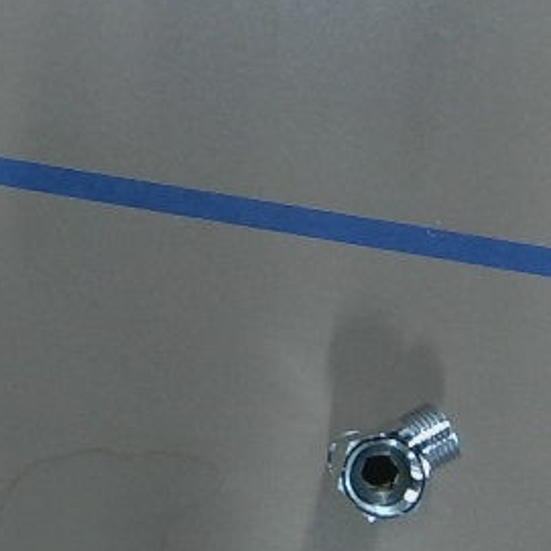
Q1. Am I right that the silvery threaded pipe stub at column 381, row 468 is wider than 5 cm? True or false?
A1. False

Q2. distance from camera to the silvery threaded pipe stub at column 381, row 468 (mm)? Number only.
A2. 287

